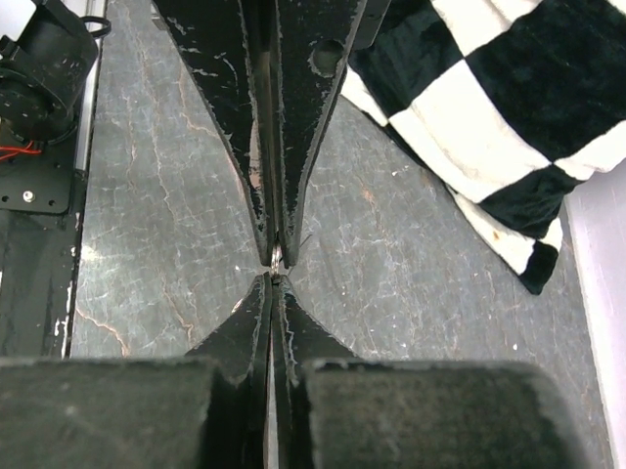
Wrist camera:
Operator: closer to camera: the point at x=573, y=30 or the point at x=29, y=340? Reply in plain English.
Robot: Checking the point at x=573, y=30 against the point at x=29, y=340, the one with less depth is the point at x=29, y=340.
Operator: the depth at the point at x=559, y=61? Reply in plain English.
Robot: The point at x=559, y=61 has a depth from the camera of 0.448 m.
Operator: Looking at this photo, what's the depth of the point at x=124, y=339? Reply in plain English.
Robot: The range from the camera to the point at x=124, y=339 is 0.396 m.
